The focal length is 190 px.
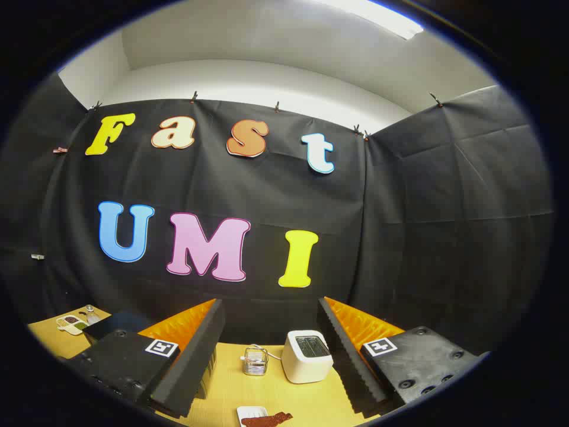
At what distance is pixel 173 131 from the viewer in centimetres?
78.4

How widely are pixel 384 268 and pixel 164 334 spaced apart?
953 mm

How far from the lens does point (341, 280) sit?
0.88 meters

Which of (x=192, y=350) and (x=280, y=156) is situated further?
(x=280, y=156)

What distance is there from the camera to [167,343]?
5.7 cm

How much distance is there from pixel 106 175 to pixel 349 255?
4.370 feet

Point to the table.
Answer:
[300, 397]

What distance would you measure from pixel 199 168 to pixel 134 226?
1.406ft

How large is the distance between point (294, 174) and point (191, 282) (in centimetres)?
73.0

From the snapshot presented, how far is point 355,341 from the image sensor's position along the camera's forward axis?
0.244 ft

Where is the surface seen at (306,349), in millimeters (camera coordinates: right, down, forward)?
(73, 450, 431)

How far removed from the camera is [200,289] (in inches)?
27.68

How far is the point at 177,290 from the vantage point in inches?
26.63

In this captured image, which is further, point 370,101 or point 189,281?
point 370,101

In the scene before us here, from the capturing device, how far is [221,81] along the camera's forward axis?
93.9cm

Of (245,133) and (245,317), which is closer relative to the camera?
(245,317)

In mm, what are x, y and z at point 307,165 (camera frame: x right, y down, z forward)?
(118, -270, 930)

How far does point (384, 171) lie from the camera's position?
934 mm
